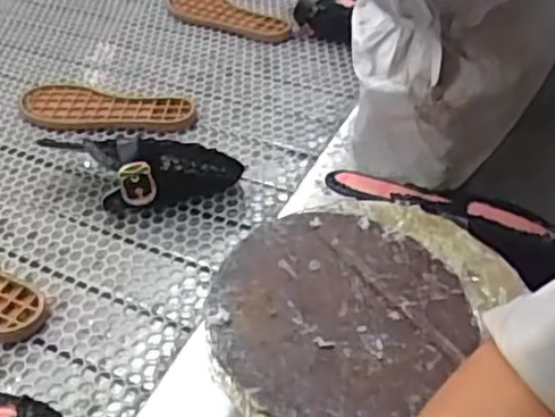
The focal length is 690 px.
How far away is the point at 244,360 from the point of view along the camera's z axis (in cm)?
47.2

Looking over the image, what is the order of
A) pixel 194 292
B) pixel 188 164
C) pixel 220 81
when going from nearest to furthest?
pixel 194 292 → pixel 188 164 → pixel 220 81

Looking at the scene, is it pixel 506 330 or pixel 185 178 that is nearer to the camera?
pixel 506 330

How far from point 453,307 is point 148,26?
0.678 m

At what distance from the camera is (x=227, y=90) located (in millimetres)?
883

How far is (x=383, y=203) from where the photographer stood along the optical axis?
1.912 feet

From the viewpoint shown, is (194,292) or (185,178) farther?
(185,178)

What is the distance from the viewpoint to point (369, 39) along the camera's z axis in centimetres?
63.9

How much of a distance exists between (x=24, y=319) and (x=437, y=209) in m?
0.362

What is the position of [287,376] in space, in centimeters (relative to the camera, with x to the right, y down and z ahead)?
(0.5, 10.5, 46.5)

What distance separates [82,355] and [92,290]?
0.068 meters

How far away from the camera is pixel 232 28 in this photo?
97.8 cm

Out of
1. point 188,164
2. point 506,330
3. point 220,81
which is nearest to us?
point 506,330

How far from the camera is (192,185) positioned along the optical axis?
72.2cm

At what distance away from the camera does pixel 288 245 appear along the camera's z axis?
547mm

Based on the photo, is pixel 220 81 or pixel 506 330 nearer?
pixel 506 330

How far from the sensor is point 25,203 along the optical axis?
72.3 cm

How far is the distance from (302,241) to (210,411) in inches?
5.52

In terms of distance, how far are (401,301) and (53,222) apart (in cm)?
37.4

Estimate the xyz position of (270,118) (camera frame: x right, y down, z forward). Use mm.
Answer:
(-9, -109, 835)

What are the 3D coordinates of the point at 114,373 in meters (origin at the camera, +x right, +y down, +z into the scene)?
(-0.134, 0.132, 0.582)

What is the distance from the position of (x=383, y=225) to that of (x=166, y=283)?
0.213 meters

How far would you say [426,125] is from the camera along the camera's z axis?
0.614 meters
